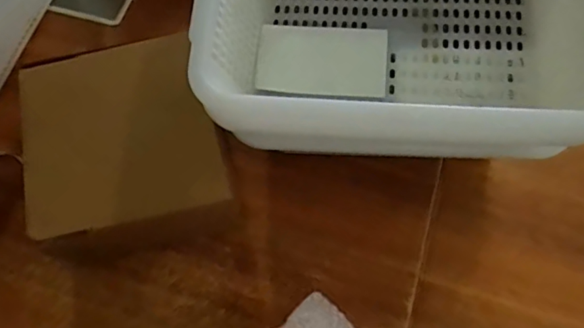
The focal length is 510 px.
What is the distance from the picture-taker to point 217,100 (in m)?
0.417

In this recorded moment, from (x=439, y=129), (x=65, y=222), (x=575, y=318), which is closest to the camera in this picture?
(x=439, y=129)

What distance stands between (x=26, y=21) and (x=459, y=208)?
59.9cm

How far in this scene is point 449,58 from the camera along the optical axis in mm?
508

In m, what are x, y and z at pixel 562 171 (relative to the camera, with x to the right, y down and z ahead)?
(0.337, 0.010, 0.636)

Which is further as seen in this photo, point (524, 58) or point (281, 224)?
point (281, 224)

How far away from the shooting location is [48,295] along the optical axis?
571 mm

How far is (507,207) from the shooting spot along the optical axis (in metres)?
0.604

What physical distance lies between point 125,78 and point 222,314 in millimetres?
276

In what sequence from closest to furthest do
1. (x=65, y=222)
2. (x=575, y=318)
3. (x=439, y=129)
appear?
(x=439, y=129)
(x=65, y=222)
(x=575, y=318)

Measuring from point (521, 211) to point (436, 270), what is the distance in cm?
13.1

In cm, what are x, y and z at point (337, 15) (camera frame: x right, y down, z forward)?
(4.8, -15.7, 53.5)

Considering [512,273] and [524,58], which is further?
[512,273]

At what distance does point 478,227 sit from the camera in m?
0.590

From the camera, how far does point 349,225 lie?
0.583 meters

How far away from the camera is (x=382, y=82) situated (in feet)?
1.658

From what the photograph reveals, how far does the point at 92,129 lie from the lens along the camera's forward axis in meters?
0.530

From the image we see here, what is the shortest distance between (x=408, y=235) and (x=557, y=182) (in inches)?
8.14

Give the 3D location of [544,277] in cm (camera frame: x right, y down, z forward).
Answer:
(28.1, 12.6, 56.7)

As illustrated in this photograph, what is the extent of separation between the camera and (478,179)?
2.041ft

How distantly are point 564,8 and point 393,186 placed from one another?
256 millimetres

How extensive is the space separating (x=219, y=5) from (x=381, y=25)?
179 millimetres

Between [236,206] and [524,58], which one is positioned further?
[236,206]
